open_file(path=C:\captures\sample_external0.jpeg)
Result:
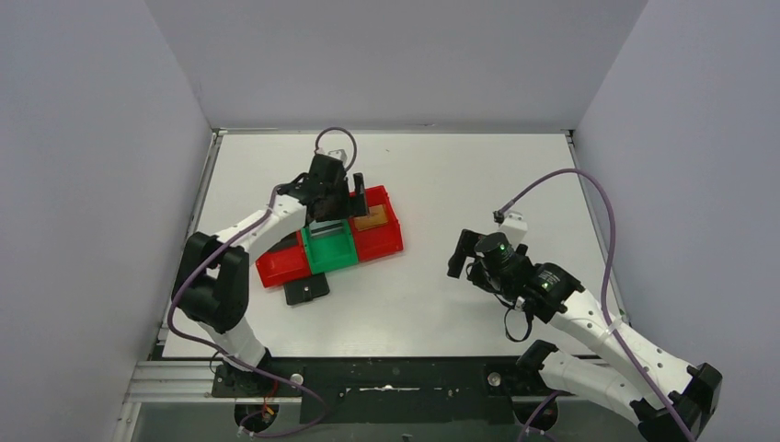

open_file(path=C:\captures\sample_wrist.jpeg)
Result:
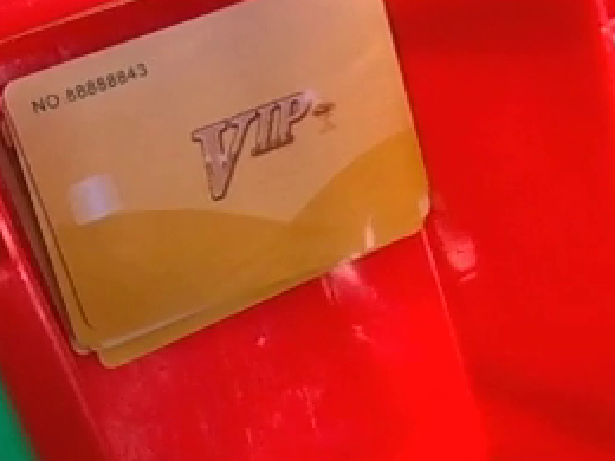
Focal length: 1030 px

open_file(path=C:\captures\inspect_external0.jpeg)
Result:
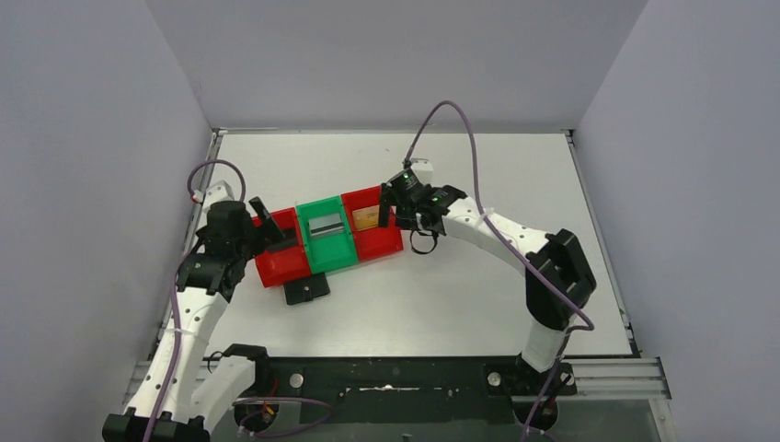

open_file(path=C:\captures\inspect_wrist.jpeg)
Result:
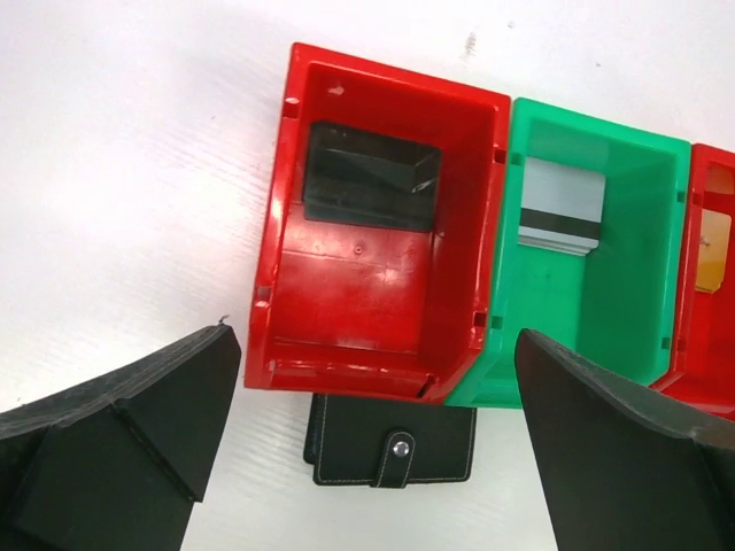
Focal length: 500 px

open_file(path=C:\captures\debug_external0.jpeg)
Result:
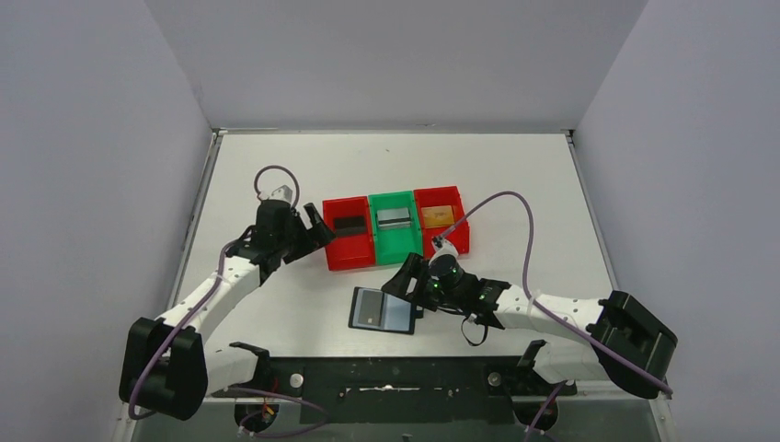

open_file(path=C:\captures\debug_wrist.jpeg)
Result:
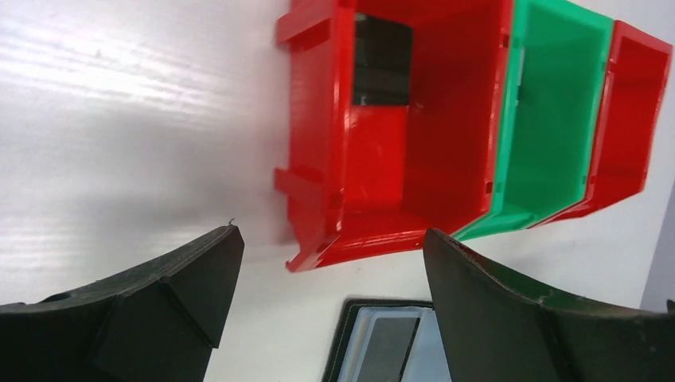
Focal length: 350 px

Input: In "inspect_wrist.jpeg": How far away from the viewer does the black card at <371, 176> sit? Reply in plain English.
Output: The black card at <371, 176> has a depth from the camera of 321 mm.
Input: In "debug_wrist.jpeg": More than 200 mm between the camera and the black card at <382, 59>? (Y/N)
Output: Y
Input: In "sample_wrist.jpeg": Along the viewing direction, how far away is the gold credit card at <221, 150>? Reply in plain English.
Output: Measured from the camera, the gold credit card at <221, 150> is 223 mm away.
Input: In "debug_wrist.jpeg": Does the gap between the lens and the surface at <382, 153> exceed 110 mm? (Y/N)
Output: Y
